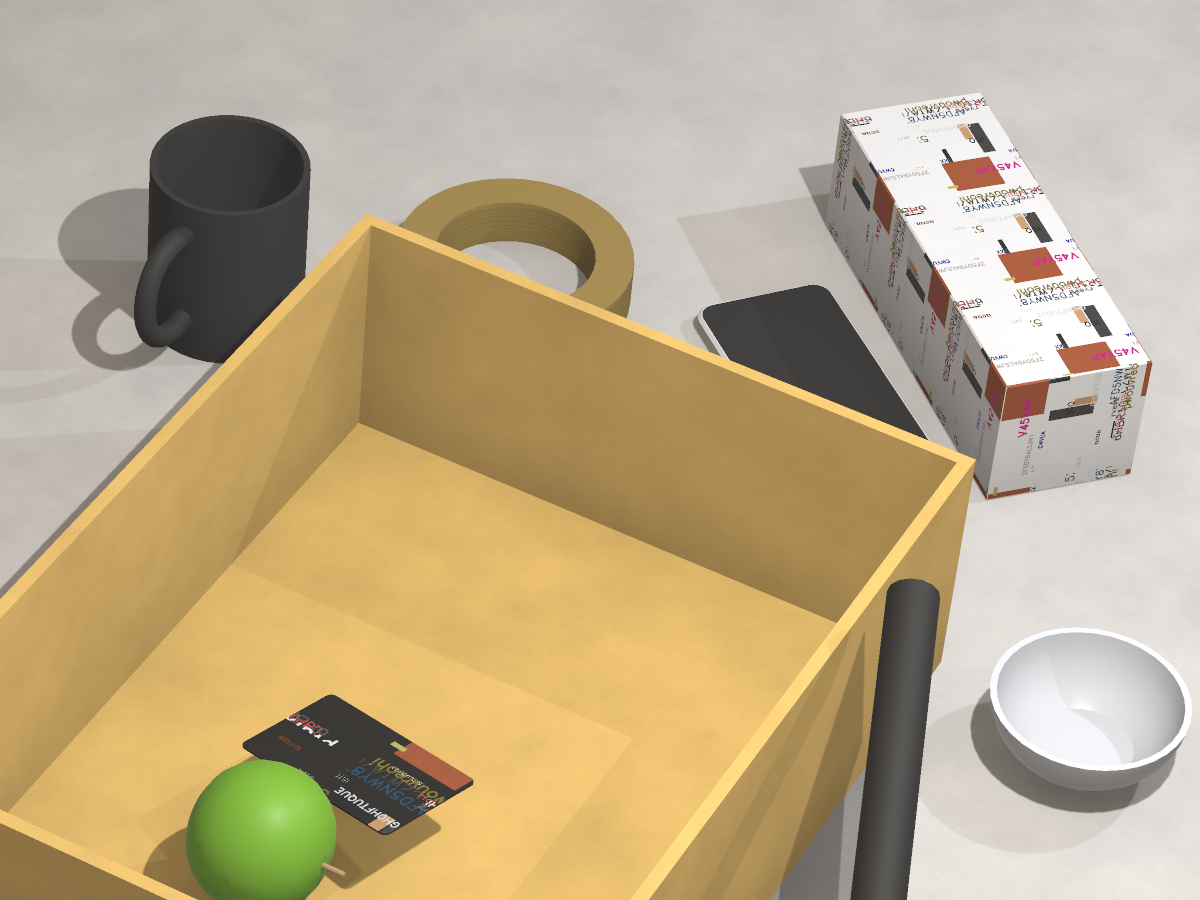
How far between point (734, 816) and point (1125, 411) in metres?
0.383

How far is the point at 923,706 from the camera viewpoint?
79.08 inches

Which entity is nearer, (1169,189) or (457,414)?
(457,414)

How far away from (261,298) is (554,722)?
0.894ft

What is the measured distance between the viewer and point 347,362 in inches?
88.93

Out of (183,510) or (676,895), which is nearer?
(676,895)

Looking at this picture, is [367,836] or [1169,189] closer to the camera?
[367,836]

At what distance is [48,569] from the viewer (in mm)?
2044

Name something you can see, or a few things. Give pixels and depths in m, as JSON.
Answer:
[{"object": "card", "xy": [360, 763], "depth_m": 2.091}, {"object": "box", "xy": [987, 295], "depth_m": 2.300}]

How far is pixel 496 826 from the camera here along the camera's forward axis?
2.116m

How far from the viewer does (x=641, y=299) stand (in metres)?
2.387

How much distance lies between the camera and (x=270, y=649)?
218.5 cm

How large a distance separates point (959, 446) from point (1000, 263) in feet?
0.284

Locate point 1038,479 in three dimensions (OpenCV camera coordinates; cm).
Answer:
(20.1, 1.4, 230.1)

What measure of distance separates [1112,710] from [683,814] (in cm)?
20.3

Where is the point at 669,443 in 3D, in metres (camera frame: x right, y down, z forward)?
(0.031, -0.003, 2.211)

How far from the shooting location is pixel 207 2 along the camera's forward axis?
253.5cm

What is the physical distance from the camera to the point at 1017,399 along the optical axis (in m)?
2.261
